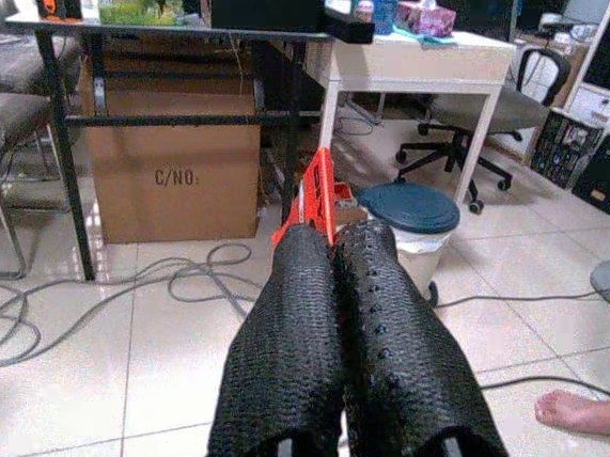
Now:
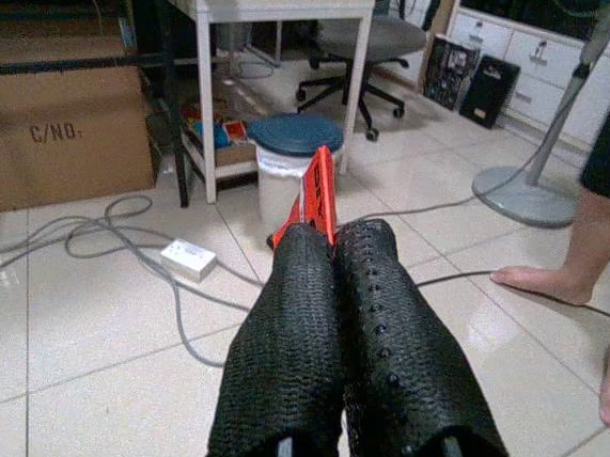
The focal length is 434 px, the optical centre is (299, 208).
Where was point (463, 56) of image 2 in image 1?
[582, 133]
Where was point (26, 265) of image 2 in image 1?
[132, 300]
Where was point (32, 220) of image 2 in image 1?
[141, 256]
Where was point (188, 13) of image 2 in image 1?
[318, 80]
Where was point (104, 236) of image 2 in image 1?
[204, 281]
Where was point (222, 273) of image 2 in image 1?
hidden
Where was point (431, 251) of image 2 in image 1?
[544, 349]
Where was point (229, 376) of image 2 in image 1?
on the gripper
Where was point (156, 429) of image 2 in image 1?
out of view
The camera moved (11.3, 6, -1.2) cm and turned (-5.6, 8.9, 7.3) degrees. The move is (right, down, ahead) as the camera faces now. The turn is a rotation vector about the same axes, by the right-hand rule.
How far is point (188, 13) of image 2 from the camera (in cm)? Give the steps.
In image 1: (318, 80)
Lens distortion: small
Corrected for the turn = (318, 80) rotated by (5.6, -8.9, -7.3) degrees = (230, 34)
Shift in x = 230 - 188 = 42 px
Pixels from centre = 230 - 299 = -69 px
Depth = (focal length · move right - pixels from centre · move ahead) / shift = (434 · 11.3 - (-69) · (-1.2)) / 42 = (4904.2 - 82.8) / 42 = 4821.4 / 42 = 114.8 cm
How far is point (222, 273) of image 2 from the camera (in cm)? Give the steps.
In image 1: hidden, so can't triangulate
Depth by eye ≈ 117.2 cm
